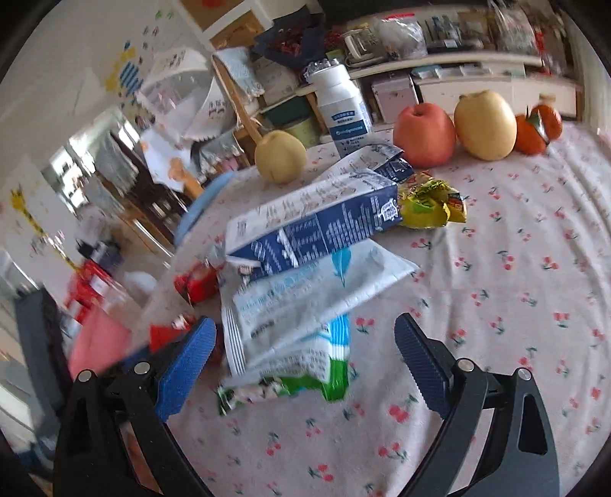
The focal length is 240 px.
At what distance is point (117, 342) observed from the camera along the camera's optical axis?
0.951 feet

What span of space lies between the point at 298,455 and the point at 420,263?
0.542 ft

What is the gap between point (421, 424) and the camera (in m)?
0.097

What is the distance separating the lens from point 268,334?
0.484ft

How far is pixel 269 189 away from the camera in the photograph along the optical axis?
36.2cm

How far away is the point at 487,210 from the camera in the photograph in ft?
0.529

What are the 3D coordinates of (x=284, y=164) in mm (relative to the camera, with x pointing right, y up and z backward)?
(-33, 124, -314)

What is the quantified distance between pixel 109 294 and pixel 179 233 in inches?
109.09

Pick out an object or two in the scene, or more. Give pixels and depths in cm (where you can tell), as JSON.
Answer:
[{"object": "tangerine", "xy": [528, 136]}, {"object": "milk carton", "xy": [317, 225], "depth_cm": 15.7}, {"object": "apple", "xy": [424, 134], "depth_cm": 19.3}, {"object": "pear", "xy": [281, 160], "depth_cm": 31.1}, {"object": "yellow-green wrapper", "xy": [427, 202], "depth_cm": 16.7}]

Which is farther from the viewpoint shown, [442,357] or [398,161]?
[398,161]

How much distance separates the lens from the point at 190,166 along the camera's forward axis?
1288 millimetres

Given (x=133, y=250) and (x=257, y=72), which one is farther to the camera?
(x=133, y=250)

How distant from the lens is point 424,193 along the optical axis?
0.563 feet

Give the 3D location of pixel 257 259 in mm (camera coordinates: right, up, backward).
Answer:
(-34, -4, -160)

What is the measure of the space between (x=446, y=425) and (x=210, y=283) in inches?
9.68

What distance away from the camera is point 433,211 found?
0.158 m

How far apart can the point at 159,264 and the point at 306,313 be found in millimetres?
1919

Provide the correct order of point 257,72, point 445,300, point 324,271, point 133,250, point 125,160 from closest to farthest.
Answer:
point 445,300 < point 324,271 < point 125,160 < point 257,72 < point 133,250
